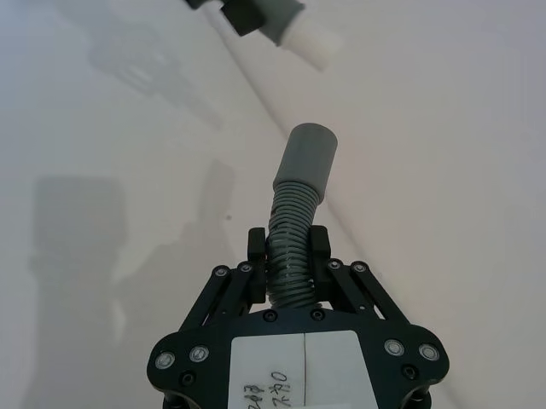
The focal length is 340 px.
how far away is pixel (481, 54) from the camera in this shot 32.8 centimeters
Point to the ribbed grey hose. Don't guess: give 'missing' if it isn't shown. (292, 223)
